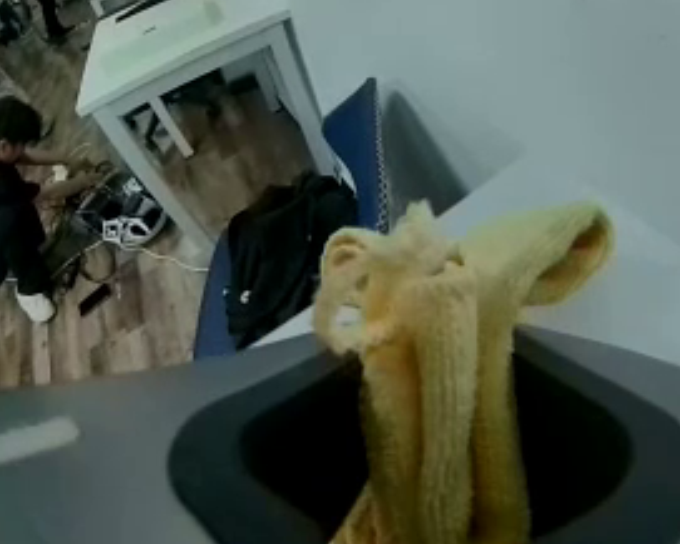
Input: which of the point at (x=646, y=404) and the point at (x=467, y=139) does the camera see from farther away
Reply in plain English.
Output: Looks like the point at (x=467, y=139).
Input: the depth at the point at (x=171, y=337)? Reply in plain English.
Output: 58.5 inches.
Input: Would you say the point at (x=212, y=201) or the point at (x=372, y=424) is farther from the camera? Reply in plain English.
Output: The point at (x=212, y=201) is further.
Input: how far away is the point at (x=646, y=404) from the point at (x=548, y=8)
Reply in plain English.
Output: My estimate is 11.8 inches.
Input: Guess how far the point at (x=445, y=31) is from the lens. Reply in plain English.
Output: The camera is 14.0 inches from the point at (x=445, y=31).
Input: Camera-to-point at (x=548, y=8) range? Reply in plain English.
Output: Its depth is about 8.5 inches.
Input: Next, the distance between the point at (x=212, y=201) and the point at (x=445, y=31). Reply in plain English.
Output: It's about 62.0 inches.
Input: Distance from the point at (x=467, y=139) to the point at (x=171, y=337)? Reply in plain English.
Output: About 53.8 inches.
